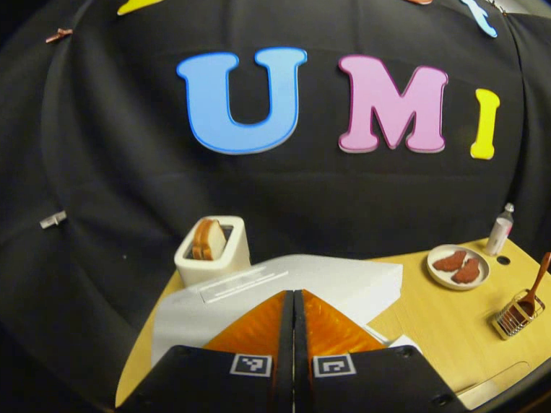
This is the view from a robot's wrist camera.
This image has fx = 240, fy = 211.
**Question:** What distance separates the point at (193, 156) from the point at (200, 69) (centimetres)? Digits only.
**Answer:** 25.9

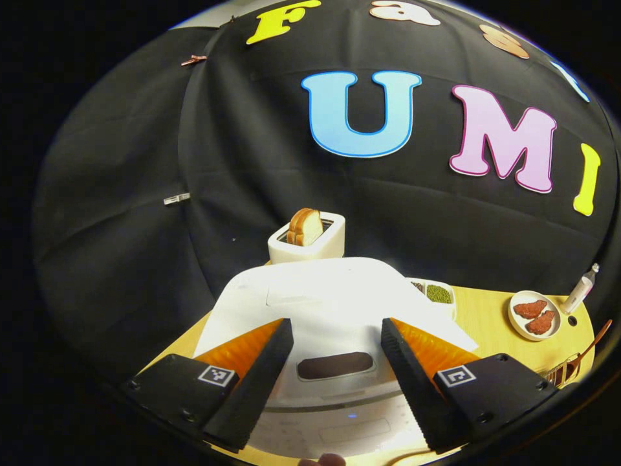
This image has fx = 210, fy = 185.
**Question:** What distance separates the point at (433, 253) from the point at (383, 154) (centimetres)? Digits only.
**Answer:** 34.4

